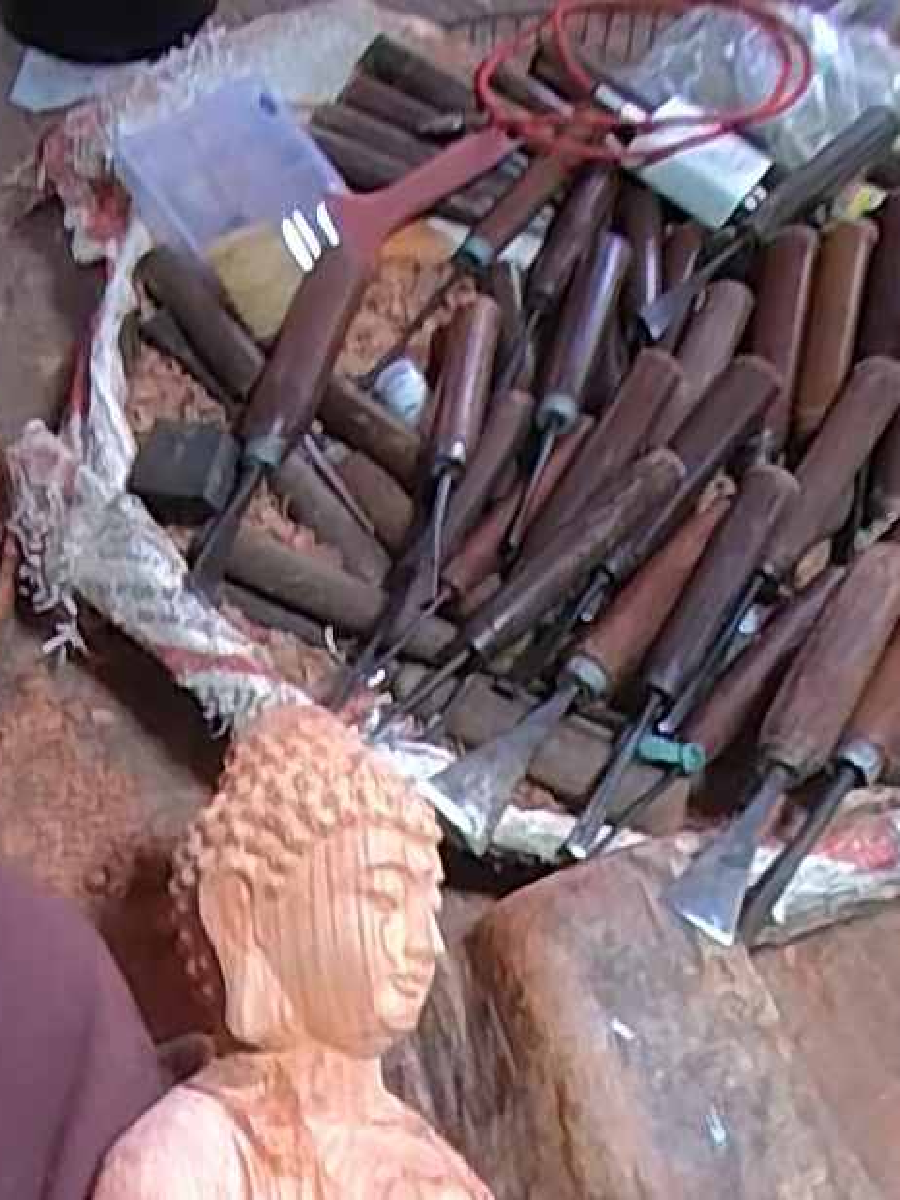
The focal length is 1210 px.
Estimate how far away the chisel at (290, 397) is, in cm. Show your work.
Opposite edges: (355, 250), (194, 586)
True size ~ 15.8 cm
Size in pixels = sqrt((355 - 194)**2 + (586 - 250)**2) = 373 px
Depth = focal length * true size / size in pixels = 1210 * 15.8 / 373 = 51.3 cm
